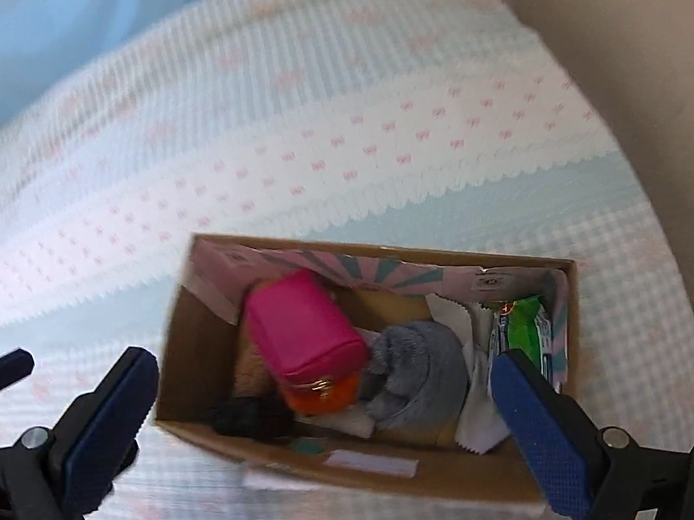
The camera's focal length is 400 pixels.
Query: I'm curious, is the pink zip pouch narrower than 4 in?
Result: yep
Query: Left or right: in which direction does the cardboard box at (204, 333) need to move to be horizontally centred, with the camera kept still?
Result: right
